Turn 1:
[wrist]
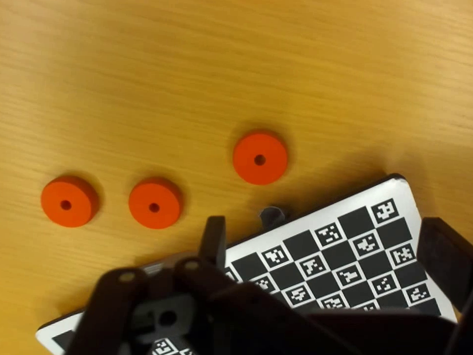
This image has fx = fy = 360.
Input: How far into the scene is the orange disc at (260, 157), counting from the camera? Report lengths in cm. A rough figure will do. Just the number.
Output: 24
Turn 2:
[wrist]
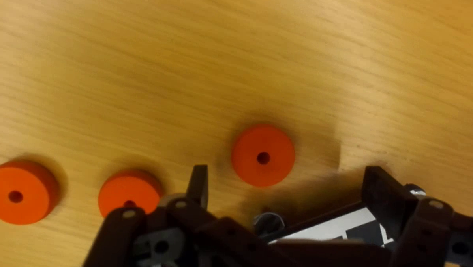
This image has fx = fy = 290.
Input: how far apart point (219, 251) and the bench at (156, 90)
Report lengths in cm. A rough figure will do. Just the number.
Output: 10
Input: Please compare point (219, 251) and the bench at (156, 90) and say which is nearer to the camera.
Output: point (219, 251)
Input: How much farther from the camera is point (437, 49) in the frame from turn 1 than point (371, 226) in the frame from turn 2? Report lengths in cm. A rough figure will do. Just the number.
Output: 4
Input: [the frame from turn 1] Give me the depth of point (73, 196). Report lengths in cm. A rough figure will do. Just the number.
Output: 25
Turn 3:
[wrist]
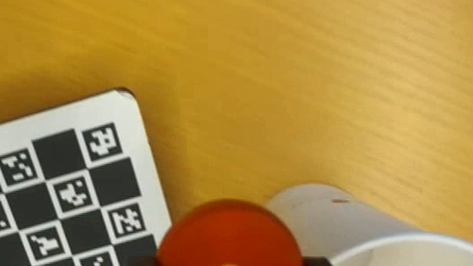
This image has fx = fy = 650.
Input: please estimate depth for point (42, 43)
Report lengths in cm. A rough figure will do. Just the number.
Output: 29
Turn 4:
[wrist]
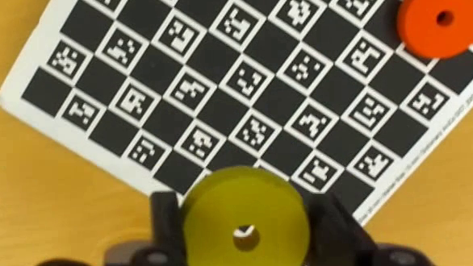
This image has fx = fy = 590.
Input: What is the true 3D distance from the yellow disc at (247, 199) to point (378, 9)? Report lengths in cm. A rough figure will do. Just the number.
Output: 16
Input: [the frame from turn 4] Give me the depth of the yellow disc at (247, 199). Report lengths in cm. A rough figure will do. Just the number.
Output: 16
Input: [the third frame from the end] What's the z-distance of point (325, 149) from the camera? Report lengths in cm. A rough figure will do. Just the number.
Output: 17
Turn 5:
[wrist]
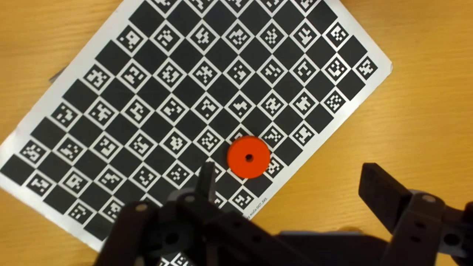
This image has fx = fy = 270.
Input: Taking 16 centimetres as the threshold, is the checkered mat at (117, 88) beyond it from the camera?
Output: Yes
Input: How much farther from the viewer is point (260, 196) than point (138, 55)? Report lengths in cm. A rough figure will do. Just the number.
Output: 4
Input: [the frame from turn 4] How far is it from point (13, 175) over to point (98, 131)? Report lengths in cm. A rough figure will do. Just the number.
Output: 7
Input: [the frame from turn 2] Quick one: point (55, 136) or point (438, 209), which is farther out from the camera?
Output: point (55, 136)
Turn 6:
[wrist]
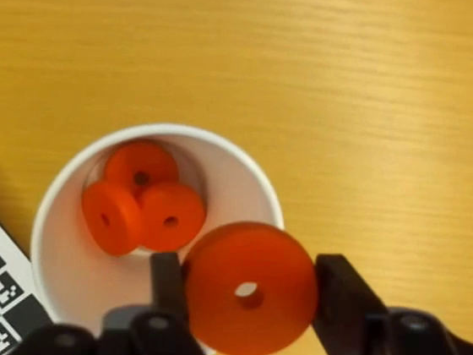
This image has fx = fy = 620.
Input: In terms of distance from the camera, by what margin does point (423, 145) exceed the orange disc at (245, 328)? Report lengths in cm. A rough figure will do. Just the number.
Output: 18
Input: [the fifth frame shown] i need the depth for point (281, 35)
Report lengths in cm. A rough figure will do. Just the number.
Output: 22
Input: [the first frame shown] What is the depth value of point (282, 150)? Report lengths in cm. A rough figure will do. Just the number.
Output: 23
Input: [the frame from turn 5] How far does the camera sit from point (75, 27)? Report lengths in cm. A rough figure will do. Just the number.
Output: 23
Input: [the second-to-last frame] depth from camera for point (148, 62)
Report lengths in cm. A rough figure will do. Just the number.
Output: 22
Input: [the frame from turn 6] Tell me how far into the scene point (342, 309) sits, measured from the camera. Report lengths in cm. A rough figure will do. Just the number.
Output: 15
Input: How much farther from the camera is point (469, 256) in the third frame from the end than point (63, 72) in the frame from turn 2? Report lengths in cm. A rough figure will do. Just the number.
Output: 20
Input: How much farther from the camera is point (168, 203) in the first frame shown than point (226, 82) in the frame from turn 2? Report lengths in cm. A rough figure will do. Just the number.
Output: 9
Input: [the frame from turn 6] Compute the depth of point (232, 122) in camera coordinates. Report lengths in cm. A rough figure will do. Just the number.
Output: 32
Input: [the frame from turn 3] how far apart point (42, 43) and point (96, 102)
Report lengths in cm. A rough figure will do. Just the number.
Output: 4
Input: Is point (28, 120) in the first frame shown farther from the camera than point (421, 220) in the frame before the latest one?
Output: Yes
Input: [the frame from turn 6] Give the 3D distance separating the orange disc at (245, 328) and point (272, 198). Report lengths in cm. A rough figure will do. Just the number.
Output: 6
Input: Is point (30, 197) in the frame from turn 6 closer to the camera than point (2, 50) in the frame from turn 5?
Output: No
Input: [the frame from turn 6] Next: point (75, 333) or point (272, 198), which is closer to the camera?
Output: point (75, 333)
